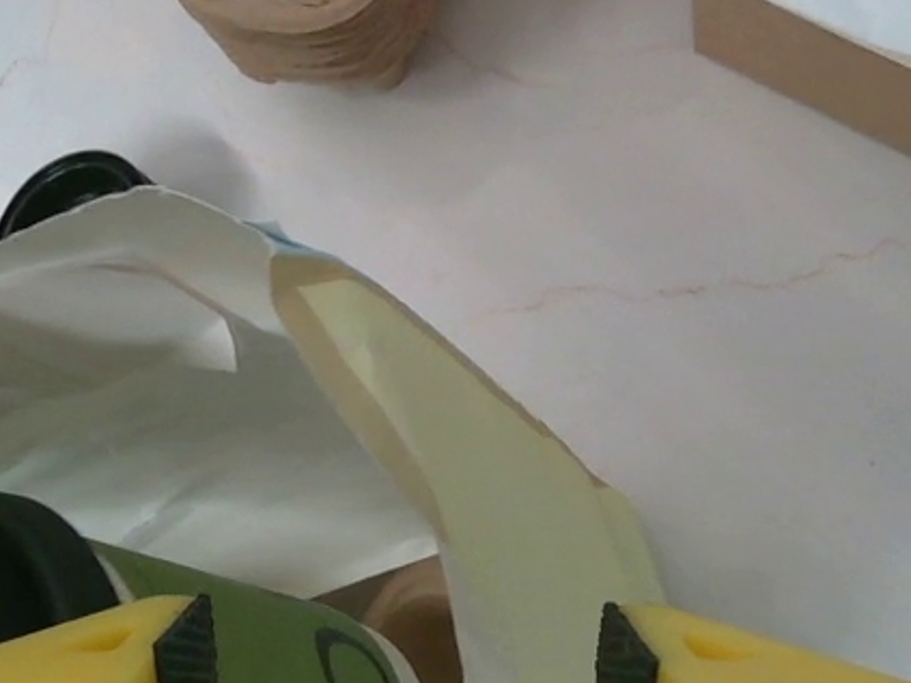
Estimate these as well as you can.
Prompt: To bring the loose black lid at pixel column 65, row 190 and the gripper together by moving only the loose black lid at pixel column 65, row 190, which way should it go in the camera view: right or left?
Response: Right

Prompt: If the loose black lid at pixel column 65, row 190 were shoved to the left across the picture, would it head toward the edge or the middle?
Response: The edge

